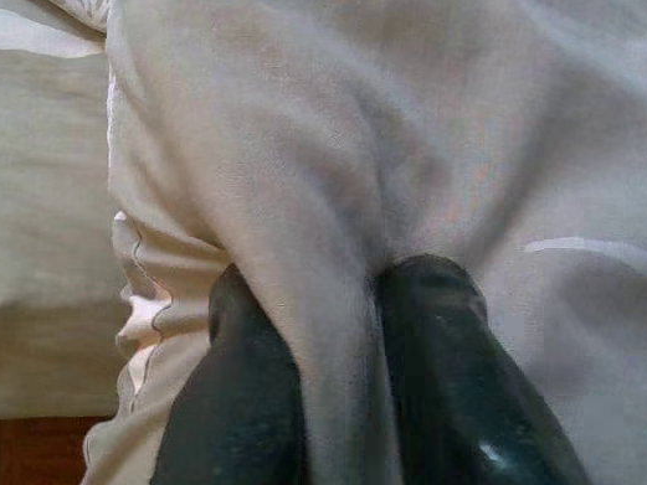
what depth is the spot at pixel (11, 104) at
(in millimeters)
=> Roughly 202 millimeters.
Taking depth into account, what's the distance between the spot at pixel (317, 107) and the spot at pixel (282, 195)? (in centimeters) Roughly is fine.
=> Roughly 2 centimeters.
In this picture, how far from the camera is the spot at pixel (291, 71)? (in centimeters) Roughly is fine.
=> Roughly 9 centimeters.
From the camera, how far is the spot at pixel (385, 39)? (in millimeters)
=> Roughly 101 millimeters.
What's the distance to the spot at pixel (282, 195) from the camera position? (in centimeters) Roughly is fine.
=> Roughly 8 centimeters.
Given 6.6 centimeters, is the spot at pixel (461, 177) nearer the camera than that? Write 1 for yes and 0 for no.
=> 0
